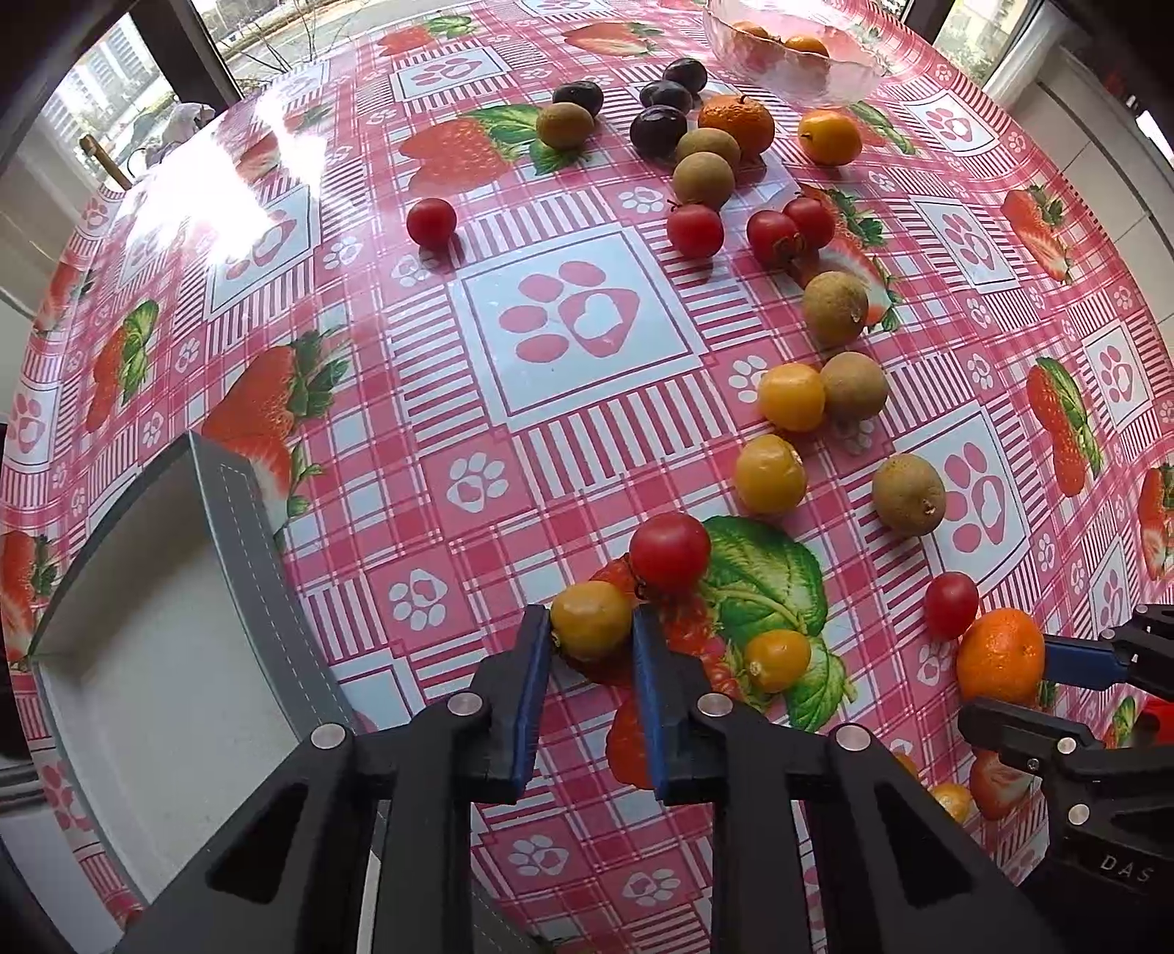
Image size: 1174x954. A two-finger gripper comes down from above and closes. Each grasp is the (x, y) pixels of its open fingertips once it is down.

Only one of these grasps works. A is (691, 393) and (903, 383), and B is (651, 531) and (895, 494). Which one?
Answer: A

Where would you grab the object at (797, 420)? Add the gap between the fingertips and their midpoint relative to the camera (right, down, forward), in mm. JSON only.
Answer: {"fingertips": [[708, 396], [898, 395]], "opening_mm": 79, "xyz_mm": [77, -36, 139]}

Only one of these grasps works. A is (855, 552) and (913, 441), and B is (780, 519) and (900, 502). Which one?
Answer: A

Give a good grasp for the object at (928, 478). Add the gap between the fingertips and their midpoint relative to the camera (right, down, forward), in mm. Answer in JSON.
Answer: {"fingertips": [[858, 452], [927, 547]], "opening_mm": 44, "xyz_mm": [105, 0, 131]}

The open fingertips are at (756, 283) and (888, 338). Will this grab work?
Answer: Yes

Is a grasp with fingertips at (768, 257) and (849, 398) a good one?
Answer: No

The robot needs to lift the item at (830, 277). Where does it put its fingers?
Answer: [[750, 297], [892, 342]]

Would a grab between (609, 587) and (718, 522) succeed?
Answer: Yes

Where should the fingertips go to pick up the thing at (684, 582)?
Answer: [[641, 484], [690, 625]]

